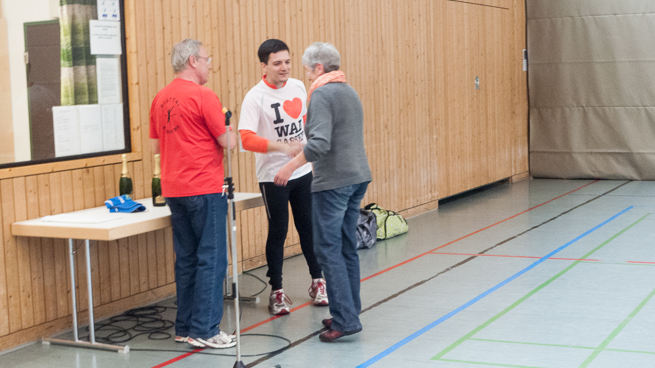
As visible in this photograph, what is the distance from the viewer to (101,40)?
4559mm

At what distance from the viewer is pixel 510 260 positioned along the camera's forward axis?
18.8ft

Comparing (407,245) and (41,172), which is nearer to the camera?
(41,172)

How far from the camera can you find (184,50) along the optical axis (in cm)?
386

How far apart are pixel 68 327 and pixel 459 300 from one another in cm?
239

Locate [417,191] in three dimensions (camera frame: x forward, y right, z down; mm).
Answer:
(8211, 1011, 80)

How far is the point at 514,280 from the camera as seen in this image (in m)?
5.09

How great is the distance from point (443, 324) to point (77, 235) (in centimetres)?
206

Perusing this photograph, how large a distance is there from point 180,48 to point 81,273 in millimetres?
1508

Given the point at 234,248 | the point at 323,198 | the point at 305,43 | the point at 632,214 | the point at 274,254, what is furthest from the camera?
the point at 632,214

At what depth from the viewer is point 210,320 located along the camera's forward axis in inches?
154

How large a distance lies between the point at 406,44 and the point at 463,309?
416cm

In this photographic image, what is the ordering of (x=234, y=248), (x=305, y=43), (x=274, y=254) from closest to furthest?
(x=234, y=248) → (x=274, y=254) → (x=305, y=43)

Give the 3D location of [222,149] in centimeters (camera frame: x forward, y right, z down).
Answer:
(394, -57, -19)

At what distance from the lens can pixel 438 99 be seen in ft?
28.5

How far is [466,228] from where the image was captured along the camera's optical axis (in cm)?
729

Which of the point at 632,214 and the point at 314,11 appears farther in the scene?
the point at 632,214

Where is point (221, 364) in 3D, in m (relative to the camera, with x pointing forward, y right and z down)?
(3.62, -0.52, 0.90)

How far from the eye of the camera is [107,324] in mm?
4391

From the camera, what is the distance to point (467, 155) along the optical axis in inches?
374

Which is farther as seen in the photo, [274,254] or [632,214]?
[632,214]

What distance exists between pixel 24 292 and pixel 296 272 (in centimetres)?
215

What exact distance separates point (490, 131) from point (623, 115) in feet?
7.21
